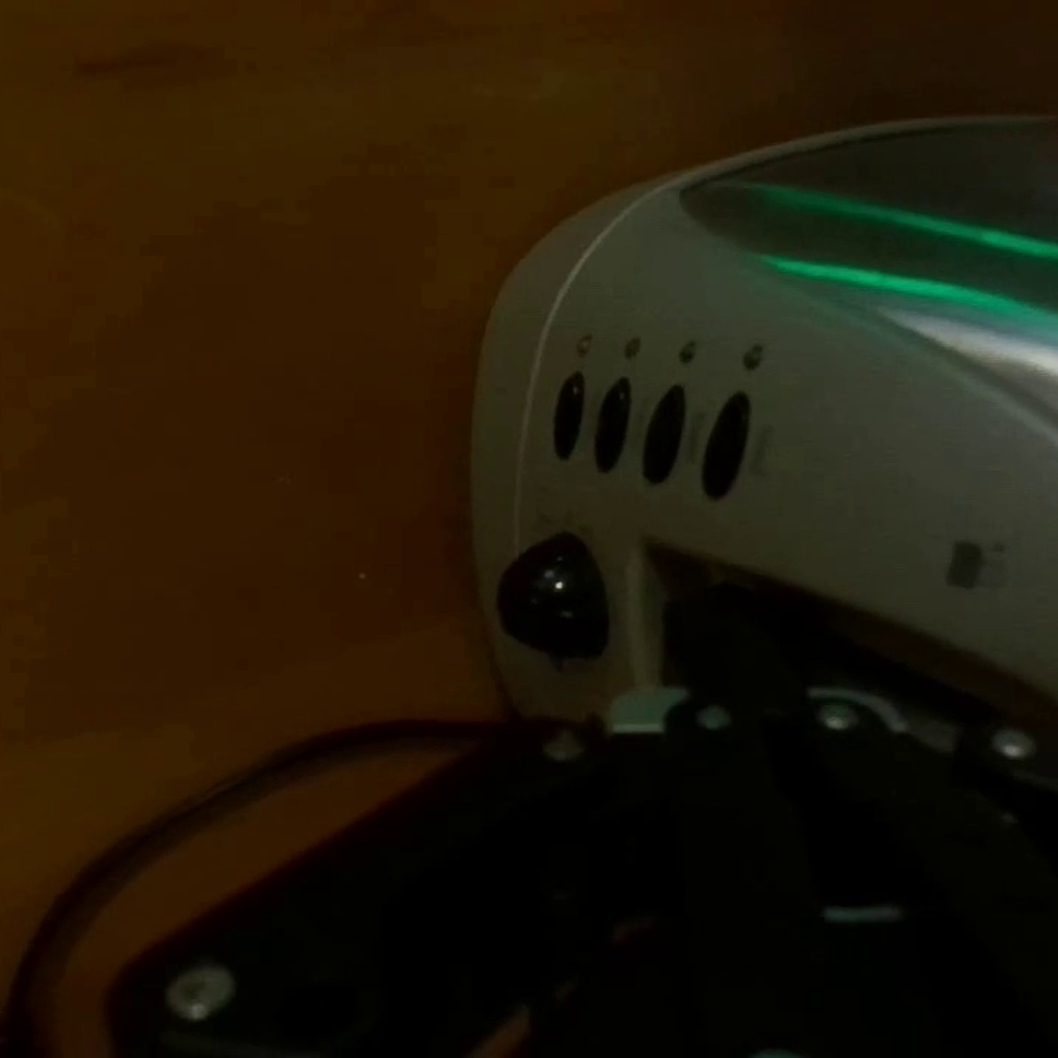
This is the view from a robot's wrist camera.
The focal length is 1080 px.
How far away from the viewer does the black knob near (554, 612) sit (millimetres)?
Its depth is about 208 mm.
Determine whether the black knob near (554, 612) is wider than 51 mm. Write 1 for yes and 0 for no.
0
